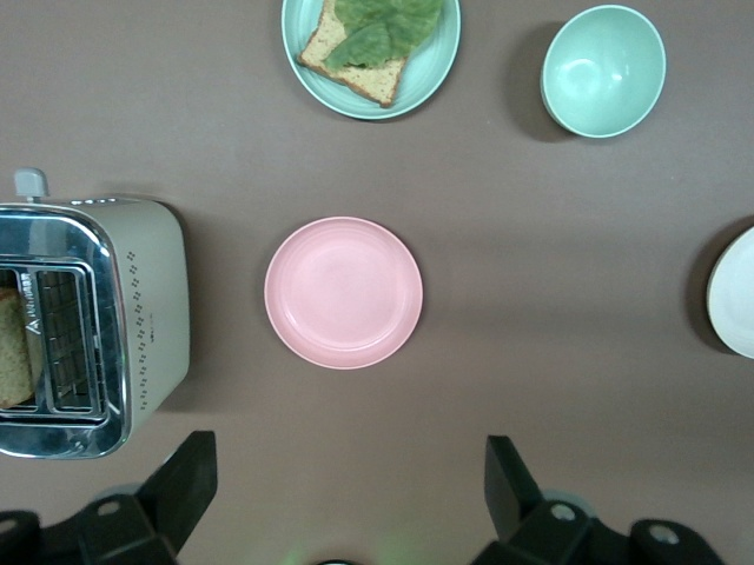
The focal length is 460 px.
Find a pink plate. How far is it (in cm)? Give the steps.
Location: (343, 293)
Edge pixels: (264, 293), (423, 293)
Size in the image = 423 − 264 = 159 px
Real size ≈ 20.1 cm
Distance = focal length × real size / size in the image = 460 × 20.1 / 159 = 58.2 cm
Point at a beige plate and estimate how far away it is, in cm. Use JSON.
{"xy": [733, 293], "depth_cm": 58.4}
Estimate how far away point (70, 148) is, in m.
0.547
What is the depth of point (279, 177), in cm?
56.2
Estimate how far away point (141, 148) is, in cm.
54.9
